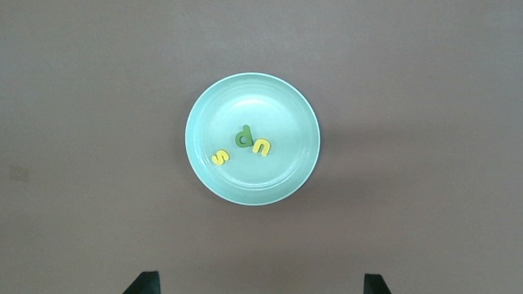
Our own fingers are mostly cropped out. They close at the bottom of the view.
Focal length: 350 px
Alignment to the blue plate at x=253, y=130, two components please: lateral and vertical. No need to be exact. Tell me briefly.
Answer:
Shift 4 cm to the left and 6 cm up.
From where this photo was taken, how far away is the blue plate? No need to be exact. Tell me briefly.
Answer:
53 cm.
